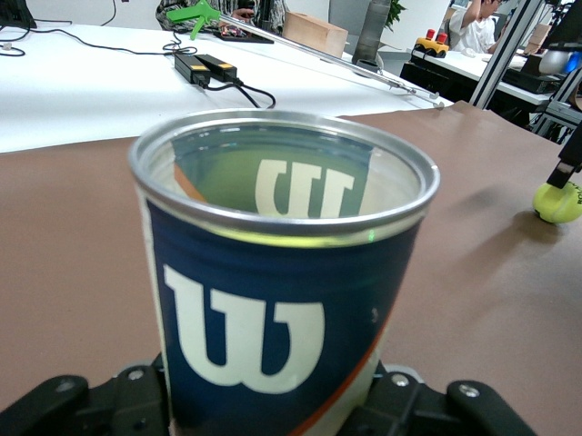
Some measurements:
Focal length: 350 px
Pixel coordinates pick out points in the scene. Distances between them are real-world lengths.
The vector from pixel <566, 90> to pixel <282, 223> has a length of 161 cm.
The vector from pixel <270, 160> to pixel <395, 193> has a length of 5 cm.
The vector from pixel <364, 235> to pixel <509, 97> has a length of 162 cm.
